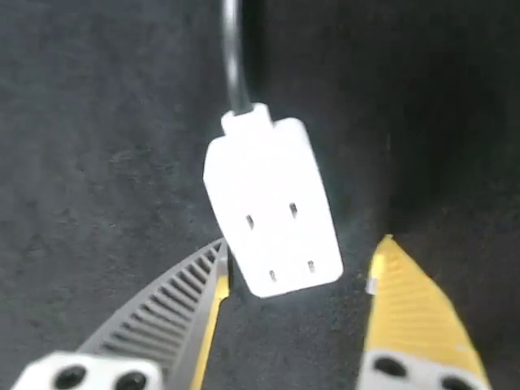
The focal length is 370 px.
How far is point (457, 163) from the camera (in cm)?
11.4
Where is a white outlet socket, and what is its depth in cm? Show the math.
Pixel: (272, 214)
Edges: (223, 49), (295, 290)
Apparent size = √((295 - 223)² + (290 - 49)²) = 252 px
Actual size ≈ 7.2 cm
Depth = focal length · actual size / apparent size = 370 · 7.2 / 252 = 10.6 cm
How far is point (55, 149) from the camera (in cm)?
10.3
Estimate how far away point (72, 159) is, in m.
0.105
